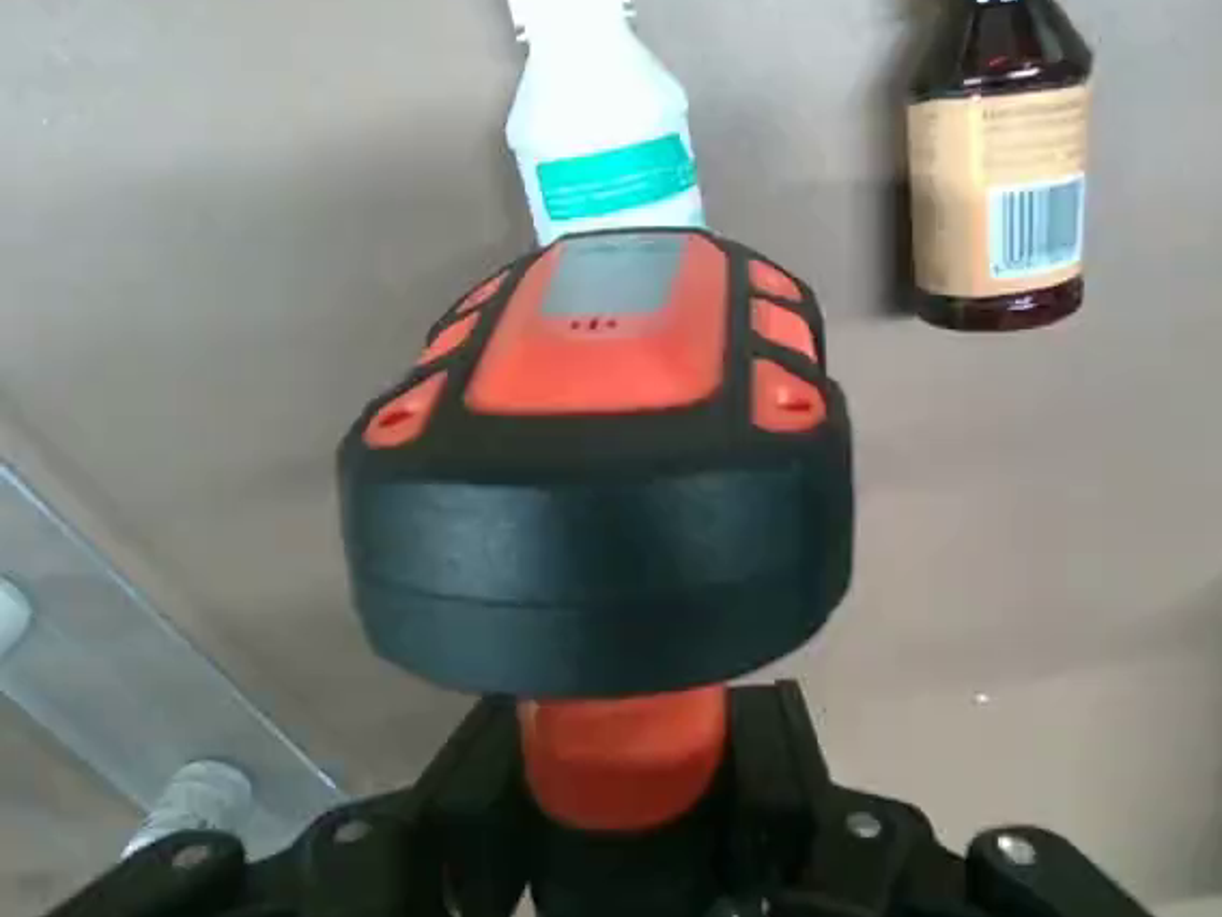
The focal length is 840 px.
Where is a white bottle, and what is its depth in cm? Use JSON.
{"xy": [594, 117], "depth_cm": 19.0}
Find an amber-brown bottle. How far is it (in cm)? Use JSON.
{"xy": [995, 149], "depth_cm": 19.7}
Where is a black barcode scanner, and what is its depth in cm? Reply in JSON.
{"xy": [599, 474], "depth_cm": 7.6}
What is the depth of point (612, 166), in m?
0.193
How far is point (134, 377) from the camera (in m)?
0.257
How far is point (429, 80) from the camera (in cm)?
22.2
